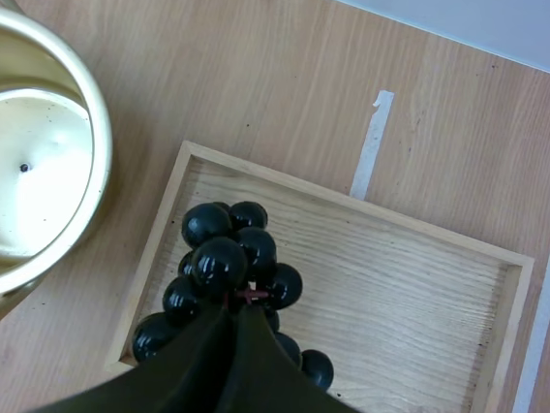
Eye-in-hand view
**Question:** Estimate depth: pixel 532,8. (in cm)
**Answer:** 30

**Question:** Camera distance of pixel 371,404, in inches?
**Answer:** 10

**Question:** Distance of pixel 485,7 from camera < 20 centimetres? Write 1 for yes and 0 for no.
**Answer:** 0

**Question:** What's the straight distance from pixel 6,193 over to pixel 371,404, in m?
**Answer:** 0.30

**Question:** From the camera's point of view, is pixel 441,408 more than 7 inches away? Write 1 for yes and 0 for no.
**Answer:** 1

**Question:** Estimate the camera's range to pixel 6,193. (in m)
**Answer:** 0.27

